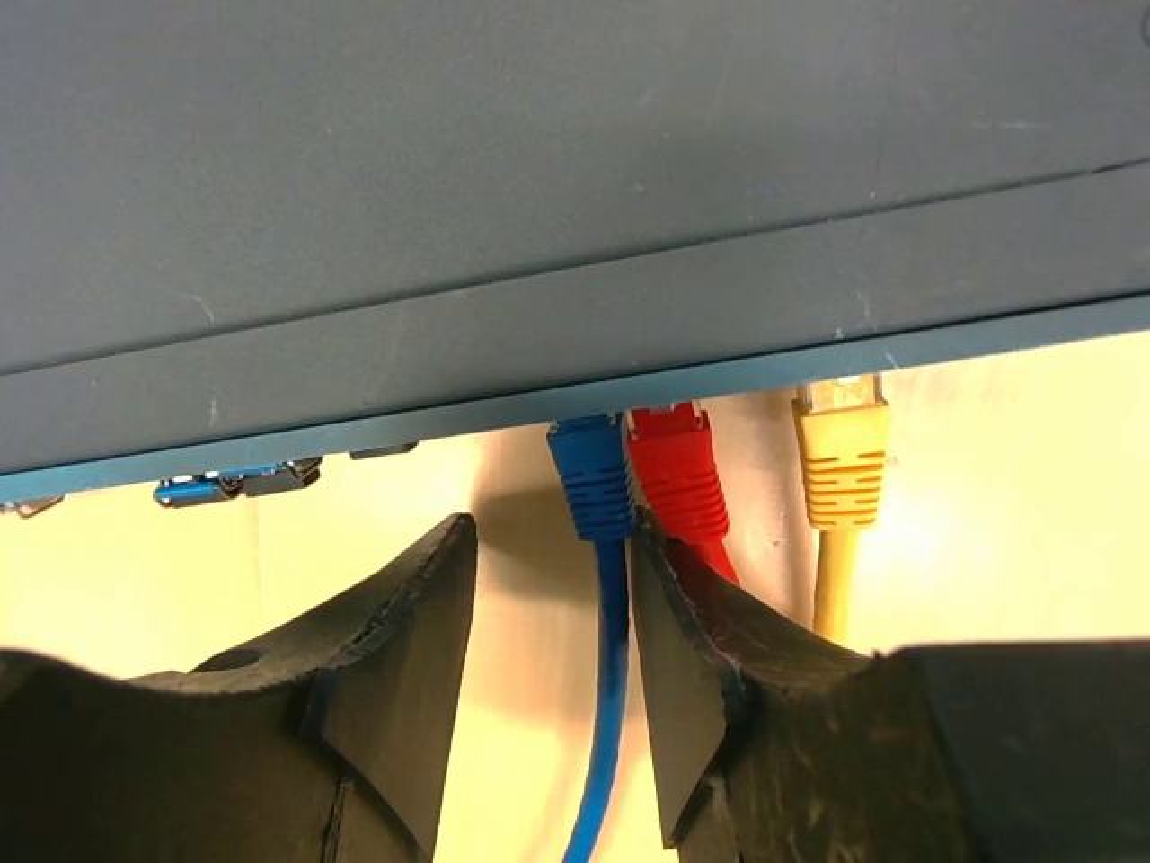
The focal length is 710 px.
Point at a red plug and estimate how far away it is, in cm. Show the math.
Position in the image: (669, 439)
Edge pixels: (648, 504), (721, 489)
Size in pixels = √((721 - 648)² + (504 - 489)²) = 75 px
Real size ≈ 1.2 cm
Depth = focal length · real size / size in pixels = 710 · 1.2 / 75 = 11.4 cm
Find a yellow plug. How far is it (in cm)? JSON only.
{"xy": [840, 414], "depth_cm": 10.7}
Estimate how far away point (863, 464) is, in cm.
11.1
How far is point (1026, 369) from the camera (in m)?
0.13
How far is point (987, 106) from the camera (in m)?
0.08
